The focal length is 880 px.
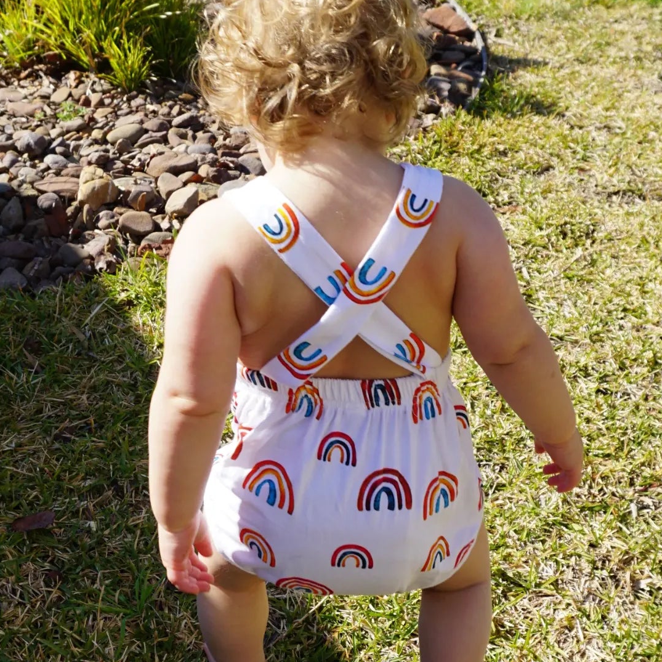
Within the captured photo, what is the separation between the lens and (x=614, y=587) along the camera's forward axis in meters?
2.34

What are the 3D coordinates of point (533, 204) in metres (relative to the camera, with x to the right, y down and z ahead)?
(0.90, -0.57, 3.92)

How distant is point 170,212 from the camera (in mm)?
3598

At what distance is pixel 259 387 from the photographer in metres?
1.57

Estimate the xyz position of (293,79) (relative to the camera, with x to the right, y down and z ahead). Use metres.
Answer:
(-0.06, -0.40, 1.42)

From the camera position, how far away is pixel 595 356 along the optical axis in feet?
10.2

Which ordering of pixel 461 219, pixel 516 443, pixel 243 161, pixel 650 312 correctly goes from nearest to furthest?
pixel 461 219 → pixel 516 443 → pixel 650 312 → pixel 243 161

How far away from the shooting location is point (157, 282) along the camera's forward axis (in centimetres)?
330

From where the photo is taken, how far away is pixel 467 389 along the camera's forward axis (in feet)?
9.72

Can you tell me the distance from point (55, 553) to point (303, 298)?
4.36 feet

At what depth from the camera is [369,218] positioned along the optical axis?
142 centimetres

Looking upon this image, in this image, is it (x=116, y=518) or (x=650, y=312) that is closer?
(x=116, y=518)

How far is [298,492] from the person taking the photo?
1.52 meters

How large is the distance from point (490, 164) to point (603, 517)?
2.10 metres

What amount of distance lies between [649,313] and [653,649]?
57.4 inches

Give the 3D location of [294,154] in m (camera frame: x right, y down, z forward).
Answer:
(-0.06, -0.29, 1.47)

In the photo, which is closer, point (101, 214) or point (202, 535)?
point (202, 535)

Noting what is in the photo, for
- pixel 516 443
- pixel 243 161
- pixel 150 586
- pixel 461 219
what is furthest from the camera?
pixel 243 161

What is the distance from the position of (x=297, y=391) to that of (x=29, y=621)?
3.77 ft

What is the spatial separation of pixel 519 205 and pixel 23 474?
2.41m

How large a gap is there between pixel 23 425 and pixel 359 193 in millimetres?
1716

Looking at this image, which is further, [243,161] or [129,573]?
[243,161]

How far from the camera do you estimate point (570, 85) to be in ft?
16.6
